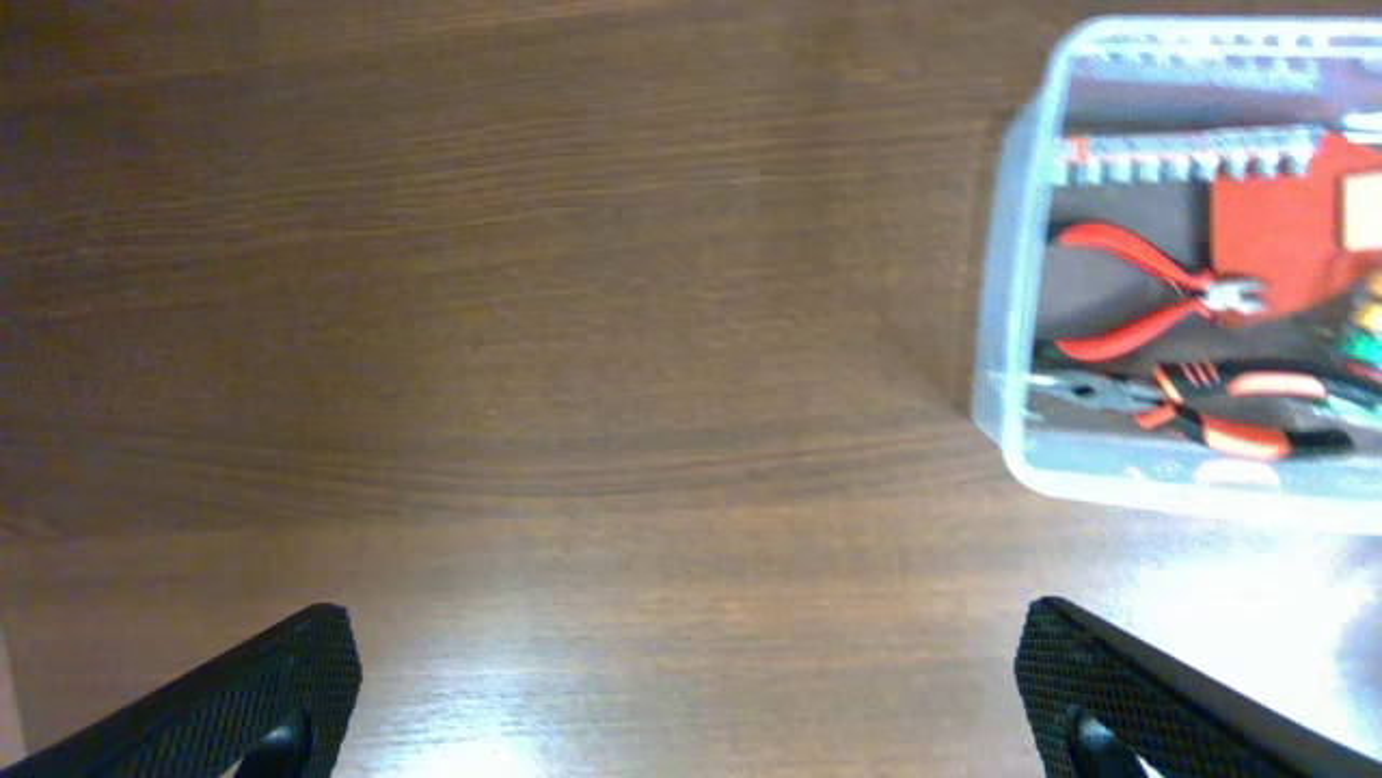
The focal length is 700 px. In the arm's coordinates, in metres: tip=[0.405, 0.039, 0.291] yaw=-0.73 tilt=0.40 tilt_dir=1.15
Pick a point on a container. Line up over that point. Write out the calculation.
Container: at (1149, 74)
Spot straight below the gripper: (760, 412)
Error right in the picture ~ 0.179 m
Error up in the picture ~ 0.167 m
Picture right, in the arm's axes = (cos(yaw), sin(yaw)) = (cos(-0.73), sin(-0.73)) = (0.745, -0.667)
Picture up, in the arm's axes = (-sin(yaw), cos(yaw)) = (0.667, 0.745)
Move = error right * picture right + error up * picture up = 0.179 * (0.745, -0.667) + 0.167 * (0.667, 0.745) = (0.245, 0.005) m
Target = tip + move = (0.405, 0.039) + (0.245, 0.005) = (0.650, 0.044) m
Distance to move = sqrt(0.245**2 + 0.005**2) = 0.245 m
Already lined up (within 0.02 m)? 0.245 >= 0.02, so no
